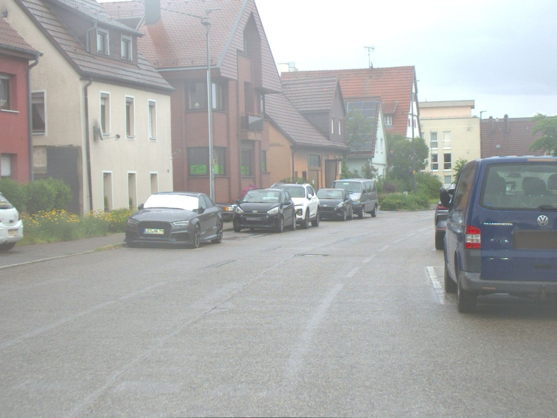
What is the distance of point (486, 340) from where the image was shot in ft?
41.4

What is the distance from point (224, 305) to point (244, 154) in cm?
4154

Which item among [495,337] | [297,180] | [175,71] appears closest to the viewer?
[495,337]

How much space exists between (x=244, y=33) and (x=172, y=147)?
34.3 ft

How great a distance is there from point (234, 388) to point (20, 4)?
33.5 meters

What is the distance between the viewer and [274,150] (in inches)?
2477

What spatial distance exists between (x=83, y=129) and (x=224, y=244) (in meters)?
9.80

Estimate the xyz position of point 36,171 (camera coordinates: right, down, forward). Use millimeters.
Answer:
(-7348, -1135, 36093)

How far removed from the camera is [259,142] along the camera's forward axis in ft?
197

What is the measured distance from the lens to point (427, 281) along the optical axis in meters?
20.4

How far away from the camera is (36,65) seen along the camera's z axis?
119 feet

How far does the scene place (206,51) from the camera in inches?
2185

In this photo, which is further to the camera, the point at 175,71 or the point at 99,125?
the point at 175,71

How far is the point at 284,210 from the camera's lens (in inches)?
1583

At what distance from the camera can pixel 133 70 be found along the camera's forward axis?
4476 centimetres

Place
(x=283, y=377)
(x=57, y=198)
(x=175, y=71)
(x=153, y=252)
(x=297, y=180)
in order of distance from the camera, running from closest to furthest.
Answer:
(x=283, y=377) → (x=153, y=252) → (x=57, y=198) → (x=175, y=71) → (x=297, y=180)

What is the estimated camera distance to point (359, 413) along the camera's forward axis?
27.4 ft

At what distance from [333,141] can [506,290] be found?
62.6m

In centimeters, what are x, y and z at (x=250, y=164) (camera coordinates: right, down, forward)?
(-137, -213, 5829)

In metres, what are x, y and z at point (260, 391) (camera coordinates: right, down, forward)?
(-0.14, 1.38, 9.08)

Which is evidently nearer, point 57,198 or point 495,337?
point 495,337

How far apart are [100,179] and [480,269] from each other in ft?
90.9
